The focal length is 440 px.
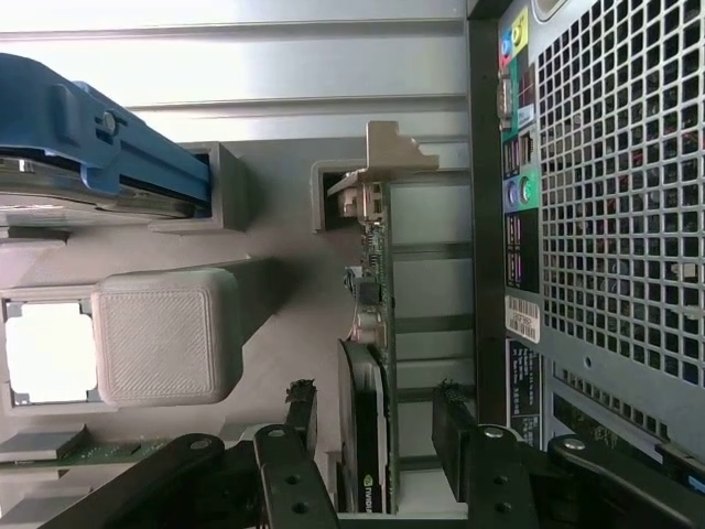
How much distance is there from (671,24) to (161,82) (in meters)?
0.222

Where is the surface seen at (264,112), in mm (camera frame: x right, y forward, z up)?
(-46, 231, 84)

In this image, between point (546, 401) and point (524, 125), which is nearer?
point (524, 125)

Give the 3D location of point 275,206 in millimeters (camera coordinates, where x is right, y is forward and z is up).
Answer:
(-40, 229, 33)

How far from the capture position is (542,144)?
176 mm

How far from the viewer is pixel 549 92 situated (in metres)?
0.170

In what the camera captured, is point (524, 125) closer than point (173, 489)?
No

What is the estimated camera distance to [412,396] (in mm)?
243

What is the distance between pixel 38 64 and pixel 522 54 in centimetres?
18.2

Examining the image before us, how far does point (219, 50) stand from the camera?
0.228 meters

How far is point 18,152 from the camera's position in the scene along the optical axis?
3.25 inches

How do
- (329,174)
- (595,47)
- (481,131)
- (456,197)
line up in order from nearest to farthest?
(595,47), (329,174), (481,131), (456,197)

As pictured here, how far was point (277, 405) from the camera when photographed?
23.4cm

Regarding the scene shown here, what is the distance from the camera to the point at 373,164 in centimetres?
11.0

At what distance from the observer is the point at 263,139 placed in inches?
9.14

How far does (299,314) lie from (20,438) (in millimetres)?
156

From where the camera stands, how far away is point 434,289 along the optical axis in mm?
239

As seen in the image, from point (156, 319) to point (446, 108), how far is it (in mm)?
195

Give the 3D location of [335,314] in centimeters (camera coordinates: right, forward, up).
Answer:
(-0.9, 23.3, -2.4)

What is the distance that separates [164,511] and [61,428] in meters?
0.190

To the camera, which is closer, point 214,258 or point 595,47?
point 595,47

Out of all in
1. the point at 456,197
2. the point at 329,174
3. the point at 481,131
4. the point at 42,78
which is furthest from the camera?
the point at 456,197
